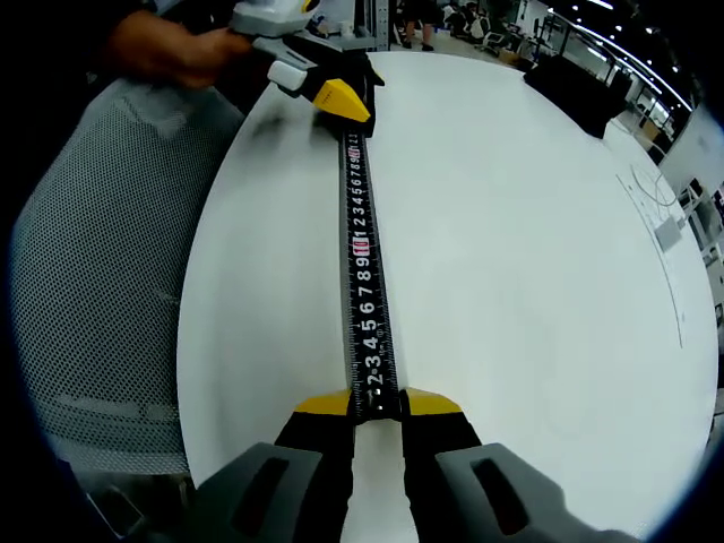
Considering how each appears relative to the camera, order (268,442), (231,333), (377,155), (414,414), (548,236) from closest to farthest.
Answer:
(414,414)
(268,442)
(231,333)
(548,236)
(377,155)

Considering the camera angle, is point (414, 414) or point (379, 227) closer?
point (414, 414)

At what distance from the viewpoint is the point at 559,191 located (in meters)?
0.18

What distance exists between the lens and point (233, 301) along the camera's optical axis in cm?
15.0

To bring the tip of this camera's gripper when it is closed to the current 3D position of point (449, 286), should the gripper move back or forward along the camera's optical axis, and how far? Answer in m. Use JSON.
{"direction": "forward", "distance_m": 0.023}

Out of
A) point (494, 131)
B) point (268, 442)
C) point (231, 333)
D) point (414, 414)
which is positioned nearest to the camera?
point (414, 414)

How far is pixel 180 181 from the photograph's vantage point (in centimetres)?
18.7

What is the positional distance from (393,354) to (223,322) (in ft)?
0.39

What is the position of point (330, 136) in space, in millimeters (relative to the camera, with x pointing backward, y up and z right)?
(-216, 146, -42)

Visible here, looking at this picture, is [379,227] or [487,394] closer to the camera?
[487,394]

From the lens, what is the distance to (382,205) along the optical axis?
0.18 m

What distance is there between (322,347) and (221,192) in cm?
18.4

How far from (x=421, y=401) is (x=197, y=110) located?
0.39 meters

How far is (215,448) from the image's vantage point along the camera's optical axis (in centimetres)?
10.7

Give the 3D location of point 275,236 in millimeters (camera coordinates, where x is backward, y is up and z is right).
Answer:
(-169, 30, -72)

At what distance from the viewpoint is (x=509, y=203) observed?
0.18 m

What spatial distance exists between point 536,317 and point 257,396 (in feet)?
0.63

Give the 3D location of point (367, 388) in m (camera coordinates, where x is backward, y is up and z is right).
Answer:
(-0.111, -0.056, -0.002)

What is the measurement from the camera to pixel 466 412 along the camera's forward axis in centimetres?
11.8

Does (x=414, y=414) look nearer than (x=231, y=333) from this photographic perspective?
Yes

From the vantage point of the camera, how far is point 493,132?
22.0 centimetres

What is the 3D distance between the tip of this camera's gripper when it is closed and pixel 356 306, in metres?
0.05

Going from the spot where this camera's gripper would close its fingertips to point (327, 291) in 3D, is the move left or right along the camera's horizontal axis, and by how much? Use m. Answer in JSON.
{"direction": "left", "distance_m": 0.032}

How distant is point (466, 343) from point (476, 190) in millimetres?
127

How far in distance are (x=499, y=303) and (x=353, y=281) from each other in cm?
9.7

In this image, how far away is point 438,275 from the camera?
0.499ft

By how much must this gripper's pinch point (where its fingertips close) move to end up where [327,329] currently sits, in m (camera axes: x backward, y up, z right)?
(-0.015, 0.030, -0.030)
